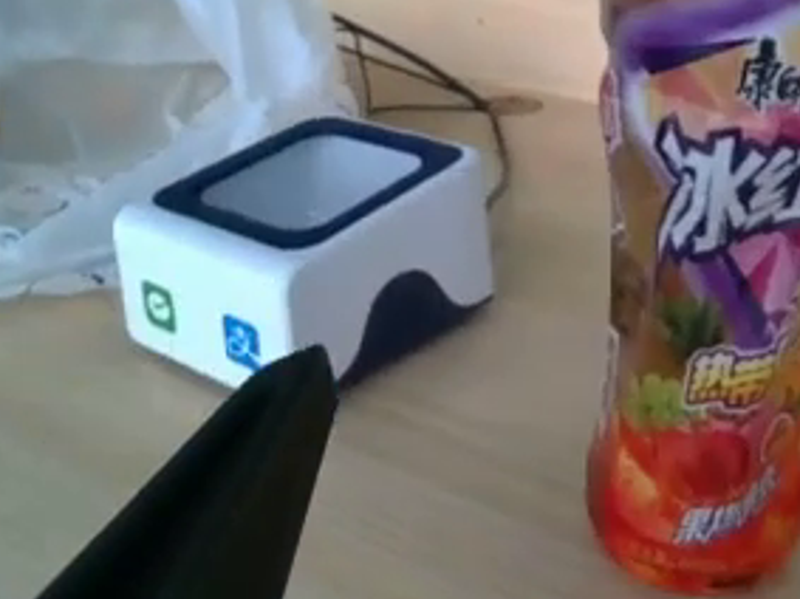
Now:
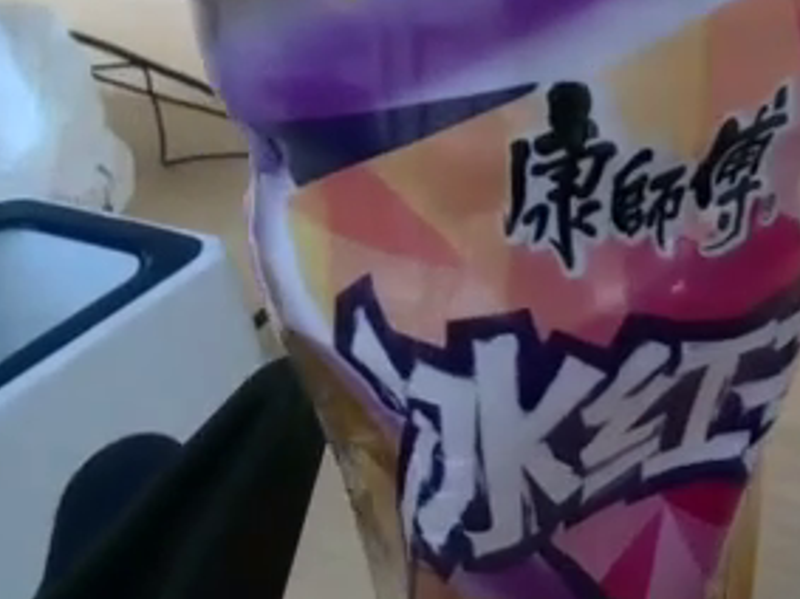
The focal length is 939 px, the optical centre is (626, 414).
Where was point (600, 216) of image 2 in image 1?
[772, 91]
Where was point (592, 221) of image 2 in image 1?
[769, 93]
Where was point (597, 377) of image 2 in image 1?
[762, 160]
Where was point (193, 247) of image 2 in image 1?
[456, 152]
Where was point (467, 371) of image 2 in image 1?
[711, 153]
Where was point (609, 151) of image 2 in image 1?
[779, 65]
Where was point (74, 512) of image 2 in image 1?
[379, 315]
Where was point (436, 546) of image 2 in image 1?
[677, 245]
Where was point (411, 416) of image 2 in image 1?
[681, 176]
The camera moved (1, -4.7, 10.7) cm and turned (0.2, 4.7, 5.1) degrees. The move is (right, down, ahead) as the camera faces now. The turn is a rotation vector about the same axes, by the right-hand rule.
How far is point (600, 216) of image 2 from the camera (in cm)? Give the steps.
Match in image 1: (772, 91)
Lens distortion: small
Corrected for the turn = (772, 91) rotated by (-0.2, -4.7, -5.1) degrees = (665, 89)
Shift in y = 89 - 216 = -127 px
Pixels from centre = 89 - 414 = -325 px
Depth = (focal length × move down - pixels from centre × move ahead) / shift = (939 × (-4.7) - (-325) × 10.7) / (-127) = (-4413.3 - (-3477.5)) / (-127) = -935.8 / (-127) = 7.4 cm
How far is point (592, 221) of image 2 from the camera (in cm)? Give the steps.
Match in image 1: (769, 93)
Lens distortion: small
Corrected for the turn = (769, 93) rotated by (-0.2, -4.7, -5.1) degrees = (662, 91)
Shift in y = 91 - 221 = -130 px
Pixels from centre = 91 - 414 = -323 px
Depth = (focal length × move down - pixels from centre × move ahead) / shift = (939 × (-4.7) - (-323) × 10.7) / (-130) = (-4413.3 - (-3456.1)) / (-130) = -957.2 / (-130) = 7.4 cm
